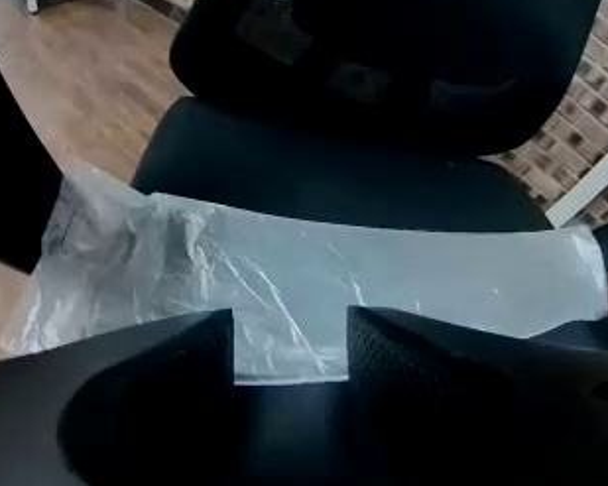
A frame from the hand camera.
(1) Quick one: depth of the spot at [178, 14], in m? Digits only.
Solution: 1.114
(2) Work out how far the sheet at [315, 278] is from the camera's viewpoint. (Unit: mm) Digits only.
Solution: 211
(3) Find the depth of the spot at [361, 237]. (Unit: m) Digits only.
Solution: 0.242
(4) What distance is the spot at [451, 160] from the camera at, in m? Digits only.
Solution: 0.347
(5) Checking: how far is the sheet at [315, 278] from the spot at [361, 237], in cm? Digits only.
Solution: 5.7
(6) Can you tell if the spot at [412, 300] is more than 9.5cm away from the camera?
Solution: Yes
